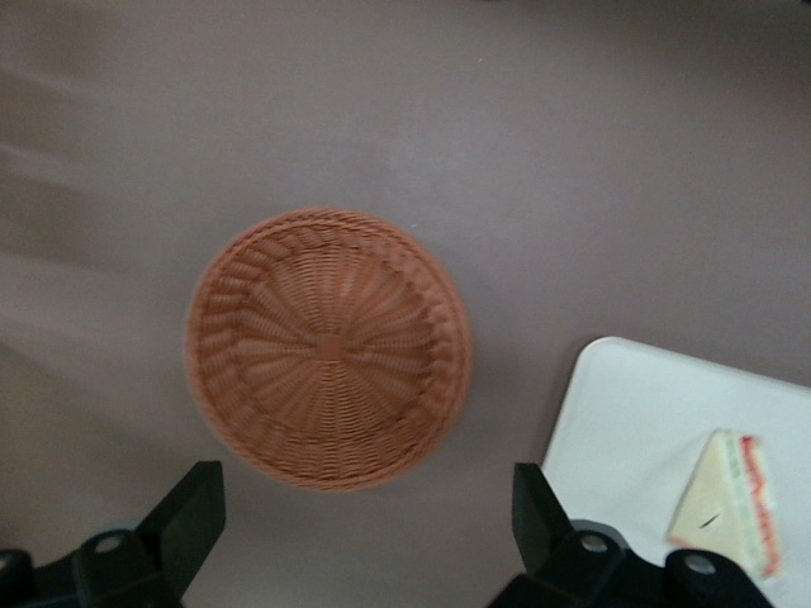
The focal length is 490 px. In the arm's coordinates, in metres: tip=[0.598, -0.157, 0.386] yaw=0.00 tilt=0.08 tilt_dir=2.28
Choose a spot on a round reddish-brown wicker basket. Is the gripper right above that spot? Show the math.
Round reddish-brown wicker basket: at (331, 351)
Where the gripper would land: (414, 324)
Offset right in the image ~ -0.091 m
Offset up in the image ~ -0.029 m
Image right, in the arm's axes = (cos(yaw), sin(yaw)) = (cos(0.00), sin(0.00)) = (1.000, 0.000)
Image up, in the arm's axes = (-sin(yaw), cos(yaw)) = (0.000, 1.000)
Move = offset right * image right + offset up * image up = -0.091 * (1.000, 0.000) + (-0.029) * (0.000, 1.000) = (-0.091, -0.029) m
Goal = tip + move = (0.598, -0.157) + (-0.091, -0.029) = (0.507, -0.186) m
Length of the move = sqrt((-0.091)**2 + (-0.029)**2) = 0.096 m
Lined up (within 0.02 m)? 0.096 >= 0.02, so no
